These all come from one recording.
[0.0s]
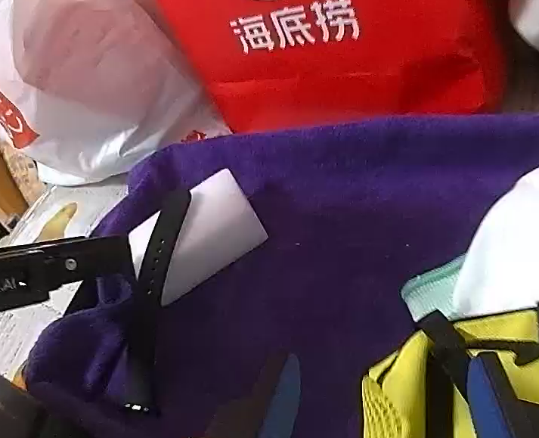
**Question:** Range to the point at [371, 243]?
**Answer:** 24.7 centimetres.

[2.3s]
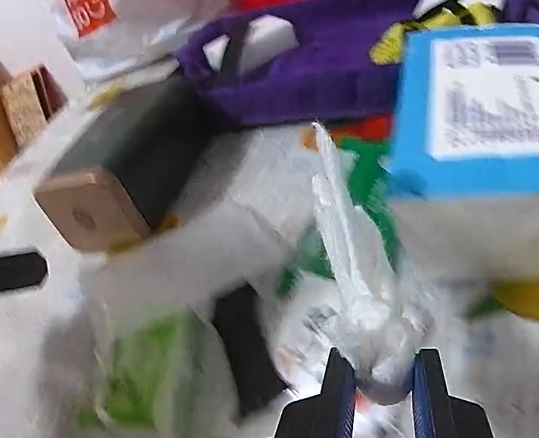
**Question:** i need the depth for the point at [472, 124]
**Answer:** 18.2 centimetres.

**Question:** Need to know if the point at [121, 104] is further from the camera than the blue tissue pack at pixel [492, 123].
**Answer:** Yes.

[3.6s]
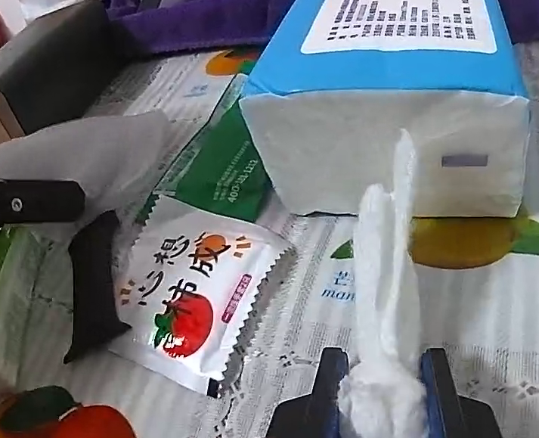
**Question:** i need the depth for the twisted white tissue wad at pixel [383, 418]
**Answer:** 9.3 centimetres.

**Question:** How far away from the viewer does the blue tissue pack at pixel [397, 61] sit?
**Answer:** 13.2 centimetres.

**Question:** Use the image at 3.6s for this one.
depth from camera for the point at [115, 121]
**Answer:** 22.0 centimetres.

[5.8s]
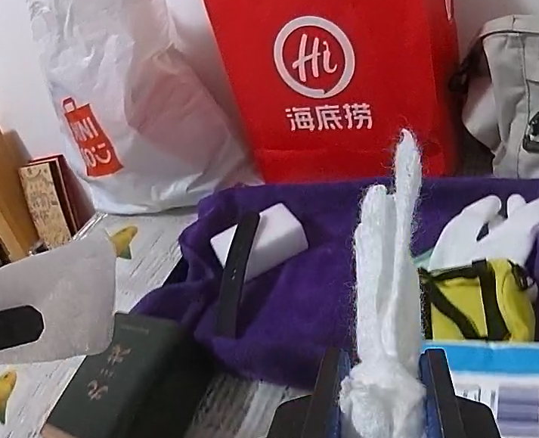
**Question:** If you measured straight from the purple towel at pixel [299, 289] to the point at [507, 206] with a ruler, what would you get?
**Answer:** 19.2 centimetres.

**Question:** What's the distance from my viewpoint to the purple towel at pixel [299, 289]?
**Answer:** 40.0 centimetres.

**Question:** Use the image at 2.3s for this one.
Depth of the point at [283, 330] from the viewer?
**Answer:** 21.0 centimetres.

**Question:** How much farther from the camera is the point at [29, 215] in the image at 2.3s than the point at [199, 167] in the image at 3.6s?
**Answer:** 20.6 centimetres.

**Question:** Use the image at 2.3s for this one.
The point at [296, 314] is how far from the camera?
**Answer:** 21.4 centimetres.

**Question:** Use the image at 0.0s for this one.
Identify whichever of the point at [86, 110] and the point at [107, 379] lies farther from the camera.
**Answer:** The point at [86, 110].

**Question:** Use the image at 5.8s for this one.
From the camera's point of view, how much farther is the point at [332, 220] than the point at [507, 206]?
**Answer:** 11.1 centimetres.

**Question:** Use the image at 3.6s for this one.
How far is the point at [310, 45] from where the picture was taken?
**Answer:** 14.9 centimetres.

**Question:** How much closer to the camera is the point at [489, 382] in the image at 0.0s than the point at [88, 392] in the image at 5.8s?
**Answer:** 20.5 centimetres.

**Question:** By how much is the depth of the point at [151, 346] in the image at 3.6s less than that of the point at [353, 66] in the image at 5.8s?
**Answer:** 26.7 centimetres.

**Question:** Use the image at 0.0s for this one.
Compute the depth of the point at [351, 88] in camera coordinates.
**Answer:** 29.3 centimetres.

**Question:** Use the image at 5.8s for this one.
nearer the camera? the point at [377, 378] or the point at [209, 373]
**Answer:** The point at [377, 378].

